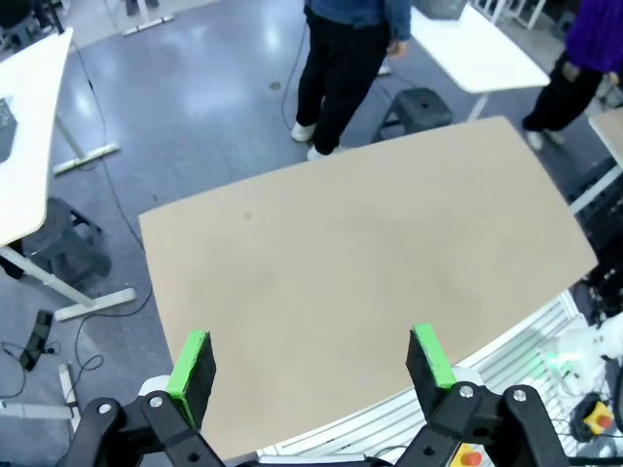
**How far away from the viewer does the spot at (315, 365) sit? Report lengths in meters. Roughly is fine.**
About 0.69 m.

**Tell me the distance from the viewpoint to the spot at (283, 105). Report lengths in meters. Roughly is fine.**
About 2.18 m.

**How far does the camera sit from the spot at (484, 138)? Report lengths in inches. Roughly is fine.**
About 40 in.

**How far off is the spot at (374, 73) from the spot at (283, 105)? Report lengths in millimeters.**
About 984 mm.

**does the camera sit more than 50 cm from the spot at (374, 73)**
Yep.

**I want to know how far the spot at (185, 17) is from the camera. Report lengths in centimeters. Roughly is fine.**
About 265 cm.

